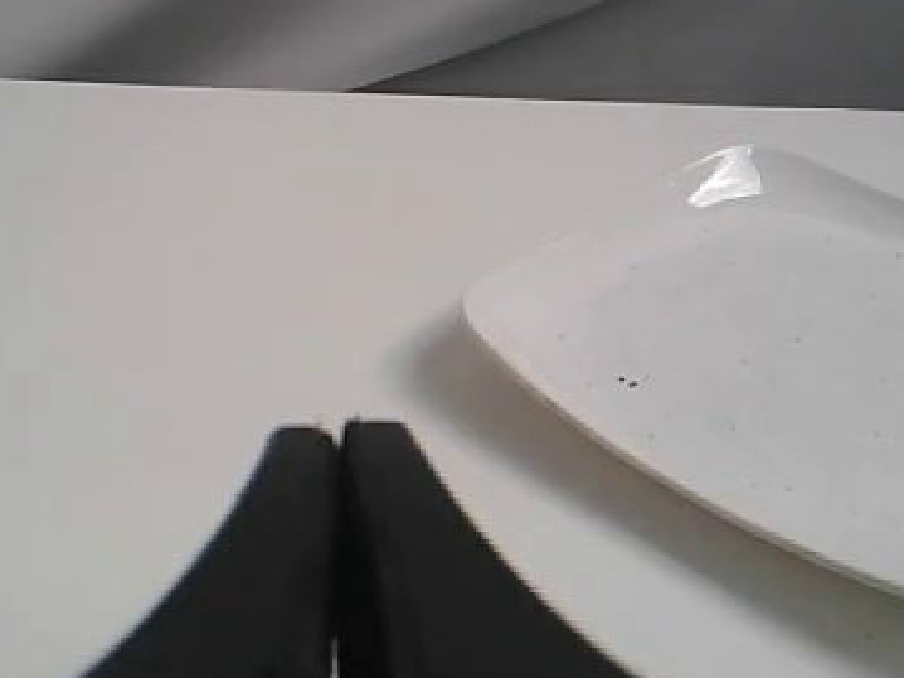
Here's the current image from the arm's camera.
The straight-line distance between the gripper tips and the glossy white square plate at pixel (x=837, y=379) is 0.363m.
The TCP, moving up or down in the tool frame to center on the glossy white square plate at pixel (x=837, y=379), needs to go 0.129m down.
